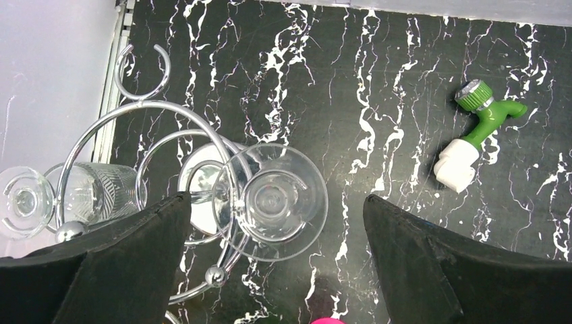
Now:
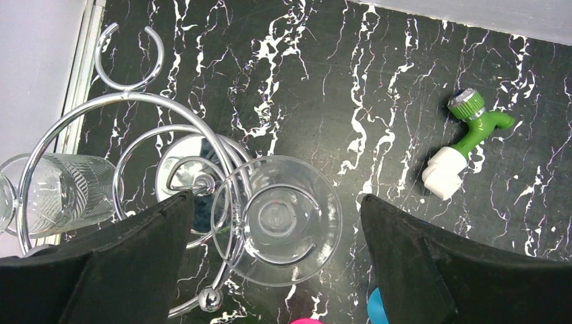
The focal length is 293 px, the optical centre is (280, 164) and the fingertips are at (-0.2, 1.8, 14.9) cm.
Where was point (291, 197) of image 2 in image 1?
[283, 181]
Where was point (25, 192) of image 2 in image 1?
[62, 192]
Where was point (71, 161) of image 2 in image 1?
[101, 168]
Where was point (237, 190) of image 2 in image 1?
[235, 176]
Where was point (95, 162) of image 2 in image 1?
[121, 169]
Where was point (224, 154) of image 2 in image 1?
[222, 146]
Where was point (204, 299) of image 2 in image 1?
[210, 277]
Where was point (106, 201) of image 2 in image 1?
[131, 204]
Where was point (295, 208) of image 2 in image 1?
[287, 191]
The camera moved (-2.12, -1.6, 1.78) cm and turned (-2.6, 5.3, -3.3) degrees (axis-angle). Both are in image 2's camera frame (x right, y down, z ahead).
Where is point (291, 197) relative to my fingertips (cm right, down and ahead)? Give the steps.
Same point in image 1: (283, 181)
Lens distortion: small
Corrected for the turn = (283, 181) rotated by (2.6, -5.3, 3.3) degrees = (255, 167)
Parallax in x = 255 - 291 = -36 px
Pixels from centre = 255 - 280 = -25 px
Depth = (focal length * move right - pixels from centre * move ahead) / parallax = (293 * (-2.12) - (-25) * 1.78) / (-36) = (-621.16 - (-44.5)) / (-36) = -576.66 / (-36) = 16.0 cm
Right of the camera = (x - centre x) * depth / focal length = (291 - 280) * 16.0 / 293 = 0.6 cm
Down from the camera = (y - centre y) * depth / focal length = (197 - 164) * 16.0 / 293 = 1.8 cm
Offset = (right, down, depth) - fingertips = (0.6, 1.8, 16.0) - (-0.2, 1.8, 14.9) = (0.8, 0.0, 1.1) cm
Between the fingers? maybe
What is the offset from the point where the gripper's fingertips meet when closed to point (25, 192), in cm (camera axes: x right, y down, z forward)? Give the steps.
Same point in image 1: (62, 192)
Lens distortion: small
Corrected for the turn = (62, 192) rotated by (2.6, -5.3, 3.3) degrees = (16, 166)
Parallax in y = 166 - 192 = -26 px
Pixels from centre = 166 - 164 = 2 px
Depth = (focal length * move down - pixels from centre * move ahead) / parallax = (293 * (-1.6) - 2 * 1.78) / (-26) = (-468.8 - 3.56) / (-26) = -472.36 / (-26) = 18.2 cm
Right of the camera ≈ -16.2 cm
Down from the camera ≈ 1.7 cm
Offset = (right, down, depth) - fingertips = (-16.2, 1.7, 18.2) - (-0.2, 1.8, 14.9) = (-16.0, -0.1, 3.3) cm
Between the fingers? no
